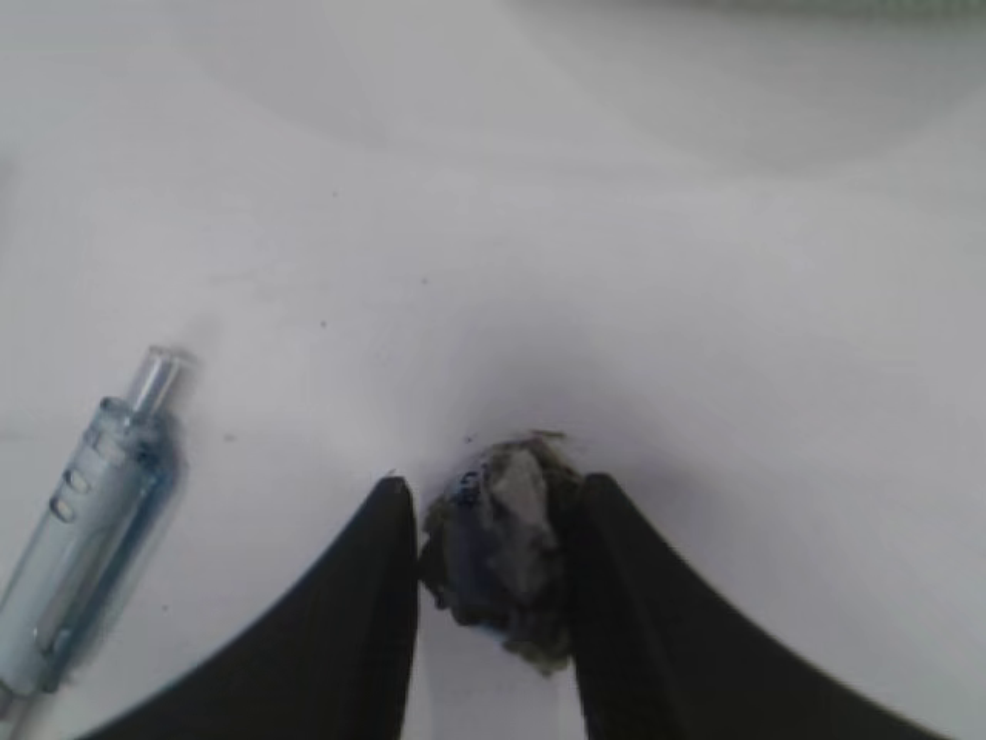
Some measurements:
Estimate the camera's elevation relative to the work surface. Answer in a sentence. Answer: The lens's height over the work surface is 13.3 cm.
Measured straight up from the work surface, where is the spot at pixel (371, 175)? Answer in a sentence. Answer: Relative to the work surface, the height of the spot at pixel (371, 175) is 0.0 cm.
